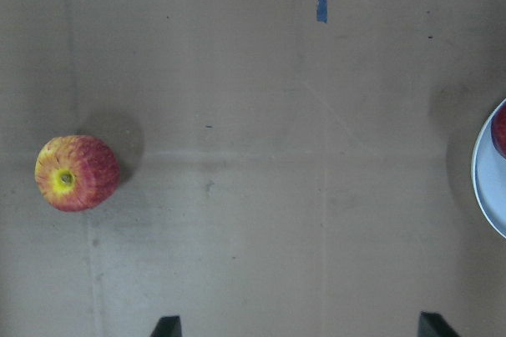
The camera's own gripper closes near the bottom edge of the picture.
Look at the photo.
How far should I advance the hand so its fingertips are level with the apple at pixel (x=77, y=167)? Around 18.3 centimetres
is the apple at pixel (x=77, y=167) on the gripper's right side No
